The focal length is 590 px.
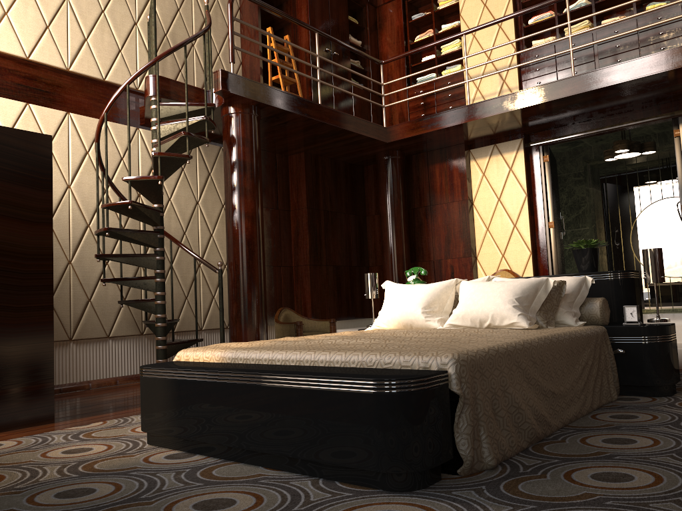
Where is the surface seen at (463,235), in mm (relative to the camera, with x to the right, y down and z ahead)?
(1303, -215, 6264)

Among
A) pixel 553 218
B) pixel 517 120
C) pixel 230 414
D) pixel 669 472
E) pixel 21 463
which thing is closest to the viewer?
pixel 669 472

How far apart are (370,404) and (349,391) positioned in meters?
0.08

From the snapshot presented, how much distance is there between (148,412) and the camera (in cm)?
240

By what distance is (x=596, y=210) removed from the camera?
7.25 m

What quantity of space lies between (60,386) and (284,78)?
11.3ft

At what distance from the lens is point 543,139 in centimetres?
599

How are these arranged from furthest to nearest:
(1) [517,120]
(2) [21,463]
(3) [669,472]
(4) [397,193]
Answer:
(4) [397,193]
(1) [517,120]
(2) [21,463]
(3) [669,472]

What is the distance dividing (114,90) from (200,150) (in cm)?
91

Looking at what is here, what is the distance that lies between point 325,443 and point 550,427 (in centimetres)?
98

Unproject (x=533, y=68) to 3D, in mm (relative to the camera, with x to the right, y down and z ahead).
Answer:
(1955, -1900, 6008)

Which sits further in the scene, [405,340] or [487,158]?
[487,158]

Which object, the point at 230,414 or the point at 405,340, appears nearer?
the point at 230,414

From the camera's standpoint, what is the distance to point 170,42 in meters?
5.41

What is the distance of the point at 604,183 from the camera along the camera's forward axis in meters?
7.30

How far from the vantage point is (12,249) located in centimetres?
303

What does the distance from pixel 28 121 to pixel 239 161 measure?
1.56 m

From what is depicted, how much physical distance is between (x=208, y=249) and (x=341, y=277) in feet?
5.51

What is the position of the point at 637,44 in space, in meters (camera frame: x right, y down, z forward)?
(2.70, -1.93, 5.40)

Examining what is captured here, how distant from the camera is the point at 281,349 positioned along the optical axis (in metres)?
2.34

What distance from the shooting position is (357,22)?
7088 mm

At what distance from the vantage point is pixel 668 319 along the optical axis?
304cm

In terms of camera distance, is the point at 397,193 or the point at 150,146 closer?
the point at 150,146
